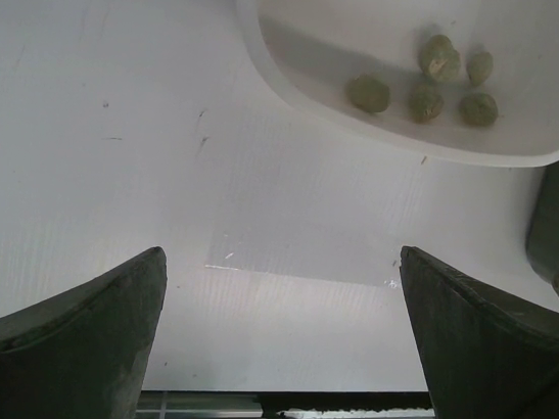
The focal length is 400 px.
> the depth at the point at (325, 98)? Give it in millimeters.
288
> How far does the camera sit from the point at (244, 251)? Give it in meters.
0.311
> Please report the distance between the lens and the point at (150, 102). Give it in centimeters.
26.3
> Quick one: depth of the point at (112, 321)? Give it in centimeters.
10.6
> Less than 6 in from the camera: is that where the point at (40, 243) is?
nope
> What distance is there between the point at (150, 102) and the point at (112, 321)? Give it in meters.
0.191
